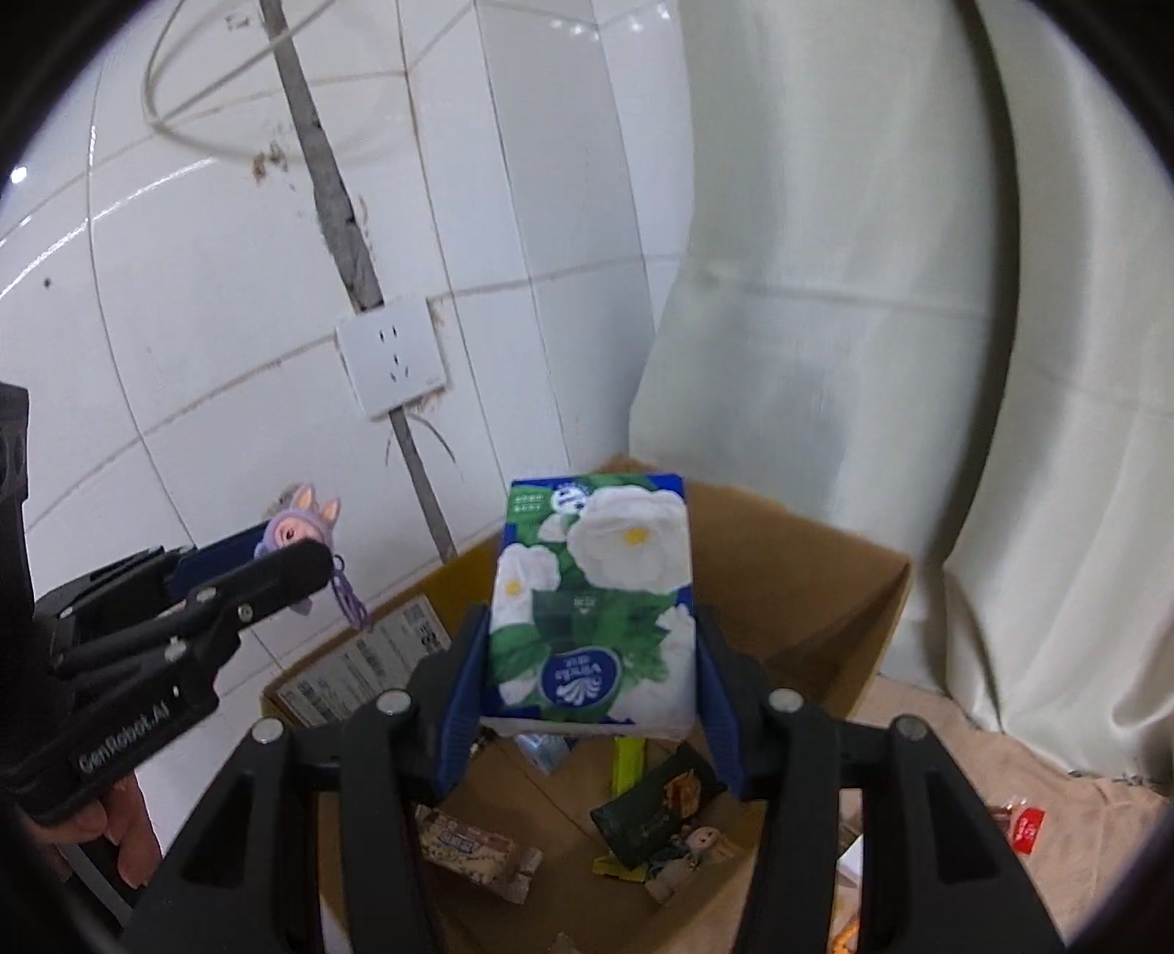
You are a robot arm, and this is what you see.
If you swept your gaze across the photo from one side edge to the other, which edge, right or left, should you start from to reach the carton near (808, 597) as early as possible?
right

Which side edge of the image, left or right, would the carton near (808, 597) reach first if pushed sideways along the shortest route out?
right

